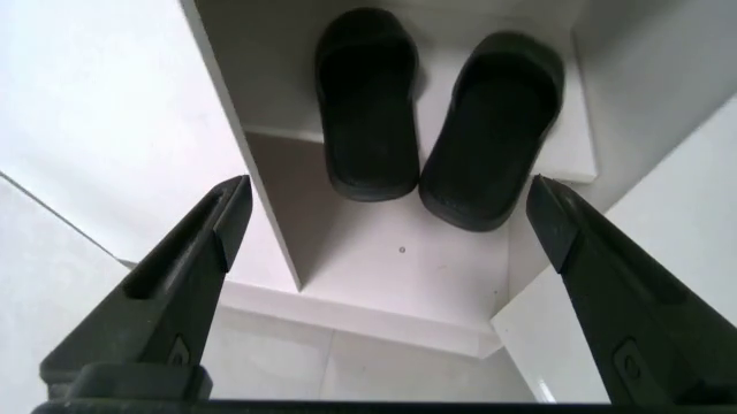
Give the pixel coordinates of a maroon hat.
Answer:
Not visible.
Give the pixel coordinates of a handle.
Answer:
Handle not visible.
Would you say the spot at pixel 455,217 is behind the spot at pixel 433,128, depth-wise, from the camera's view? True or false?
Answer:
False.
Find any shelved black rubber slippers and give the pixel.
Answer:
369,109
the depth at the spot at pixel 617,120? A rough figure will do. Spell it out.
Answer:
Twenty-seven centimetres.
